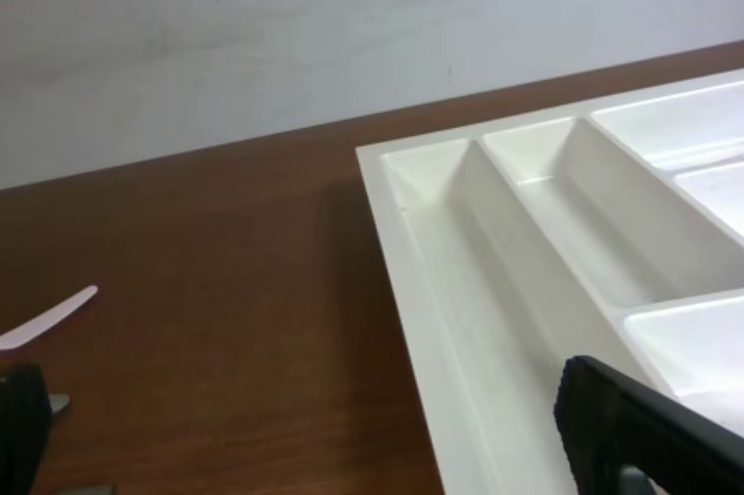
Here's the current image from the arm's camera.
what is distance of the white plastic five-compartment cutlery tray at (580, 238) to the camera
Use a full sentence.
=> The scene depth at the white plastic five-compartment cutlery tray at (580, 238) is 14.3 inches.
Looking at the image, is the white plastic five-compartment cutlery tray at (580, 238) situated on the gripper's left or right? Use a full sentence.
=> The side of the gripper that the white plastic five-compartment cutlery tray at (580, 238) is on is the right.
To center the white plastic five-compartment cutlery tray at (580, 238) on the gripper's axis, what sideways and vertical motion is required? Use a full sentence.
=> To center the white plastic five-compartment cutlery tray at (580, 238) on the tool axis, the gripper moves 7.3 inches to the right and 4.4 inches down.
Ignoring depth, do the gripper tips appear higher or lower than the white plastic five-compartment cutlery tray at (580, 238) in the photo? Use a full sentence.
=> In the photo, the gripper tips appear lower than the white plastic five-compartment cutlery tray at (580, 238).
